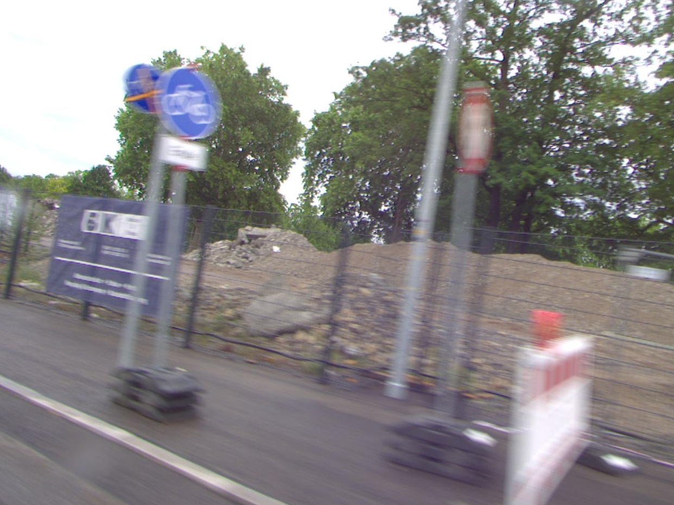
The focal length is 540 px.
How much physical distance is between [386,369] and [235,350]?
8.11ft

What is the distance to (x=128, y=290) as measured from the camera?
9.06 meters

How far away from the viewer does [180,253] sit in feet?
27.9

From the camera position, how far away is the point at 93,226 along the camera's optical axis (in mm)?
9727

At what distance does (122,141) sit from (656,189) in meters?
60.2

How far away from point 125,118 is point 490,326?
63.9 m

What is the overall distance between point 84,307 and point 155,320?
1.92 metres

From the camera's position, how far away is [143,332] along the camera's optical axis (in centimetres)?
947

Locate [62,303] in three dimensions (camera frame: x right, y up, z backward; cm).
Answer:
(-568, -103, -1187)

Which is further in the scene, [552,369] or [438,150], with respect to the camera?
[438,150]

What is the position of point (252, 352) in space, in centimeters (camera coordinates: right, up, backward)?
(-121, -140, -791)

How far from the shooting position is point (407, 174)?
1721 inches

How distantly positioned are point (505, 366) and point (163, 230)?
5.66m

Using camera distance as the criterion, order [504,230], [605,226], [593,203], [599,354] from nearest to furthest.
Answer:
[599,354] < [593,203] < [504,230] < [605,226]

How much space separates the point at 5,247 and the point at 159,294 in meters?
16.8

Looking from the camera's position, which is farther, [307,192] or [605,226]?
[307,192]

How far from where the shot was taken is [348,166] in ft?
157

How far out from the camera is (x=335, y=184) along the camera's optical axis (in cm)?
4578

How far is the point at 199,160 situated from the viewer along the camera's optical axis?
5.09 metres

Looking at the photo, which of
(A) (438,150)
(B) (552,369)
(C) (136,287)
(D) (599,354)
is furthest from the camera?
(D) (599,354)

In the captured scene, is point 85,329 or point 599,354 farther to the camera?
point 599,354

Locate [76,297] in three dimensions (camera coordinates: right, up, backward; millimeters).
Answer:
(-4464, -763, -9785)

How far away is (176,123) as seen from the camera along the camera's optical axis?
4.89 meters
